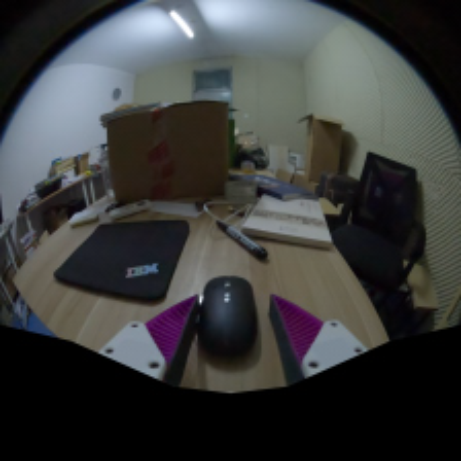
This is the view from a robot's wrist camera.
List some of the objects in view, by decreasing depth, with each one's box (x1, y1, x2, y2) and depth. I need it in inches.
1. brown cardboard box: [292, 171, 319, 193]; 88.2 in
2. brown cardboard box: [298, 113, 342, 183]; 61.7 in
3. blue book: [228, 175, 317, 202]; 20.9 in
4. brown cardboard box: [107, 101, 228, 204]; 19.2 in
5. white book: [70, 208, 99, 226]; 19.1 in
6. white book: [241, 196, 333, 247]; 14.2 in
7. black marker pen: [216, 220, 268, 259]; 13.4 in
8. black mouse pad: [54, 220, 189, 300]; 10.4 in
9. black computer mouse: [198, 276, 257, 356]; 5.6 in

